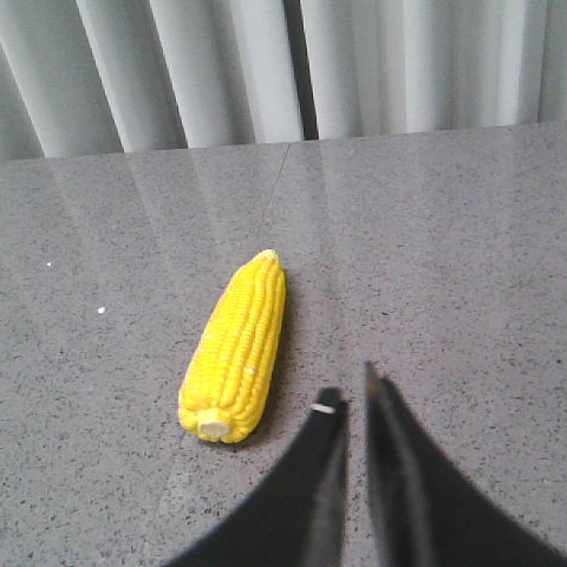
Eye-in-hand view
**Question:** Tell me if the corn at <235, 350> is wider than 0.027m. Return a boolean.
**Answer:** True

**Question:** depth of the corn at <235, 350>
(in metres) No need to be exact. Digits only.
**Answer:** 0.35

